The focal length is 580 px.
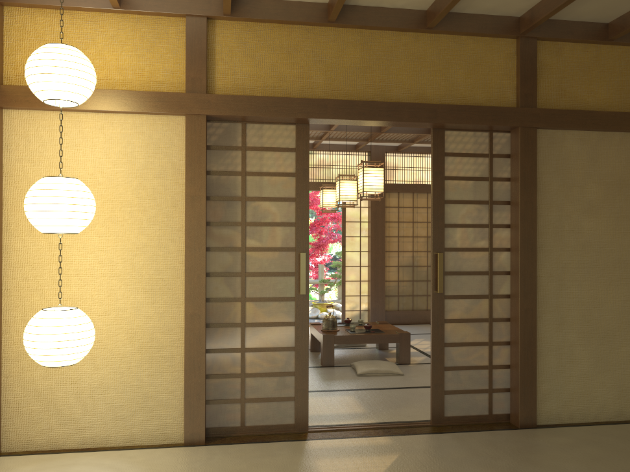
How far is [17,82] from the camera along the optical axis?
377cm

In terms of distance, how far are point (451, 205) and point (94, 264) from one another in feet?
8.50

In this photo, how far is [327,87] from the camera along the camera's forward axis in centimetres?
409

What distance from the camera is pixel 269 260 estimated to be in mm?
4143

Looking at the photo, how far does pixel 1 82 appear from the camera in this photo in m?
3.73

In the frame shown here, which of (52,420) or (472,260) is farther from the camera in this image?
(472,260)

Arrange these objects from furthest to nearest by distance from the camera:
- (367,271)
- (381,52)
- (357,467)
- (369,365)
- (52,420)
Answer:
(367,271) → (369,365) → (381,52) → (52,420) → (357,467)

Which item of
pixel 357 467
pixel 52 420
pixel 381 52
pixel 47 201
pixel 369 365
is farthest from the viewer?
pixel 369 365

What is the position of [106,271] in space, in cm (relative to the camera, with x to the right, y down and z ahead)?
(-139, 24, 384)

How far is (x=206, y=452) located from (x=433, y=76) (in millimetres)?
3050

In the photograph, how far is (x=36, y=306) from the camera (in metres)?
3.77

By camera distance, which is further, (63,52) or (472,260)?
(472,260)

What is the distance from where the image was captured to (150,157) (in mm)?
3893

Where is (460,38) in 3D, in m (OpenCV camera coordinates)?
(1.08, -1.46, 4.25)

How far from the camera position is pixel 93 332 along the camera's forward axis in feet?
10.4

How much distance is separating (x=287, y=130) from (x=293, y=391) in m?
1.89

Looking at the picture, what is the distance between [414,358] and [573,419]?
2.54 metres

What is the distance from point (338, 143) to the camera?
943 cm

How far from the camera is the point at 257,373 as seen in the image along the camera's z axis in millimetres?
4114

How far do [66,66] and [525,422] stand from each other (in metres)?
3.85

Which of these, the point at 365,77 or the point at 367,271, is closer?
the point at 365,77

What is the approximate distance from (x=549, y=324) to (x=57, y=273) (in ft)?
11.6

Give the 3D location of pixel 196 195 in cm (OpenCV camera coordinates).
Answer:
(-80, -27, 389)
